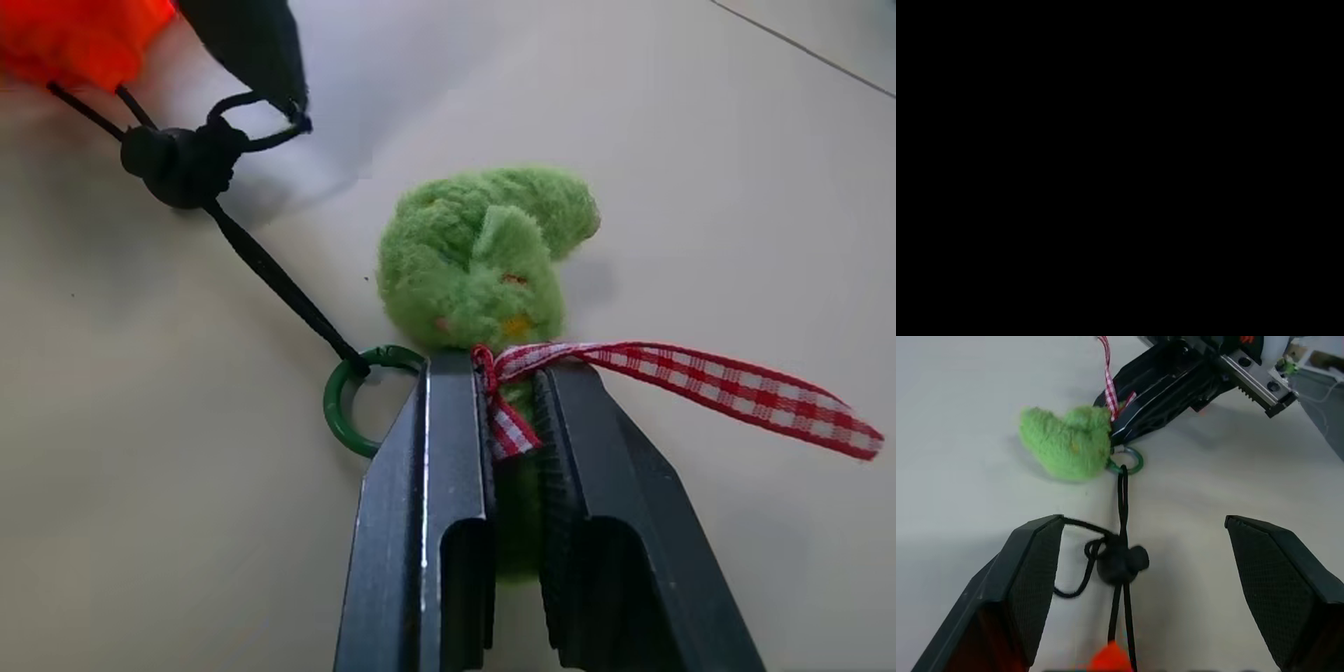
Estimate the distance between the camera and the round stopper at column 1121, row 561. A rough figure will do.

11cm

What's the spatial distance between pixel column 1156, row 486 and the round stopper at column 1121, row 561? A rough figure will do.

6cm

Of the two, pixel column 1084, row 460 and pixel column 1242, row 520, which is closest to the camera?

pixel column 1242, row 520

How far from the camera would you say pixel column 1035, row 471 is? A rough figure will do.

15cm

Please report the distance between the lens and pixel column 1123, row 390. A rough figure will do.

16cm

